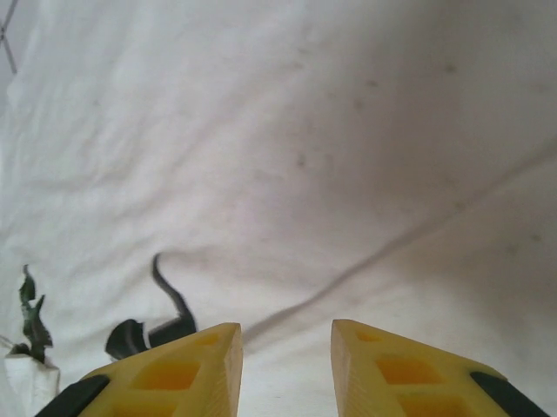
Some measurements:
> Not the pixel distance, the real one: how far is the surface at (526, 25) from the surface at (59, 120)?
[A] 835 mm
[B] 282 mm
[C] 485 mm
[B] 282 mm
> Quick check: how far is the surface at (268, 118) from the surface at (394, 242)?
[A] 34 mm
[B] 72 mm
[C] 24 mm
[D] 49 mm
[B] 72 mm
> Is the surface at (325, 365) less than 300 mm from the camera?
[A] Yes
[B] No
[A] Yes
